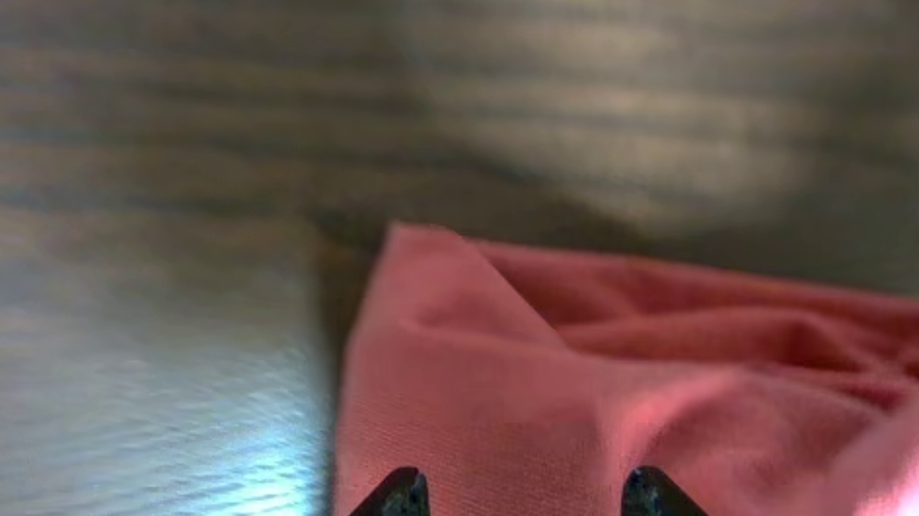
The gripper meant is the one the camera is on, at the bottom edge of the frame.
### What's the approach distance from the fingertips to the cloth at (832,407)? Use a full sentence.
The fingertips would come level with the cloth at (832,407) after a forward move of 61 mm.

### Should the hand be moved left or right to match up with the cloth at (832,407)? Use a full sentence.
From the hand's current position, the cloth at (832,407) is to the right.

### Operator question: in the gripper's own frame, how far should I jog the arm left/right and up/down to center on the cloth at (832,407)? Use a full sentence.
To center the cloth at (832,407) on the tool axis, the gripper moves 79 mm to the right and 30 mm down.

